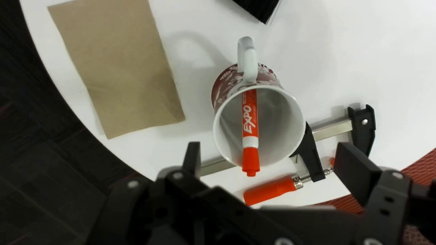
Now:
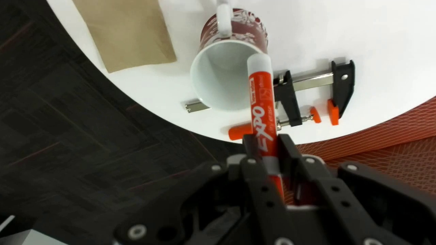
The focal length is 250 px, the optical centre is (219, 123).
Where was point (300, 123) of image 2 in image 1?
[323, 177]
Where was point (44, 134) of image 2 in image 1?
[7, 227]
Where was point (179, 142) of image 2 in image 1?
hidden
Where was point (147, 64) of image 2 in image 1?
[152, 126]
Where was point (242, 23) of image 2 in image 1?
[260, 72]
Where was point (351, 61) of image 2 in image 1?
[367, 105]
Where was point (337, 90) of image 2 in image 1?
[357, 136]
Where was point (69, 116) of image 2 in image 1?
[41, 201]
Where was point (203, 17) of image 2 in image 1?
[213, 73]
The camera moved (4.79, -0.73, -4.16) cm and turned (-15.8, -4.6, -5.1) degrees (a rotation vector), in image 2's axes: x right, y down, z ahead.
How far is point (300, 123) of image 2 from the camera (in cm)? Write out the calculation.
Same point in image 1: (323, 177)
Lens distortion: small
Without the rotation = (323, 177) rotated by (15.8, 4.6, 5.1) degrees = (342, 118)
Shift in x = 342 - 300 = 42 px
Pixels from centre = 342 - 219 = 123 px
Depth = (focal length × move right - pixels from centre × move ahead) / shift = (250 × 4.79 - 123 × (-4.16)) / 42 = (1197.5 - (-511.68)) / 42 = 1709.18 / 42 = 40.7 cm
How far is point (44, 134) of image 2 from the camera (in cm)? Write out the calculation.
Same point in image 1: (7, 227)
Lens distortion: small
Without the rotation = (7, 227) rotated by (15.8, 4.6, 5.1) degrees = (46, 133)
Shift in x = 46 - 44 = 2 px, too small to triangulate
Depth by eye ≈ 166.9 cm
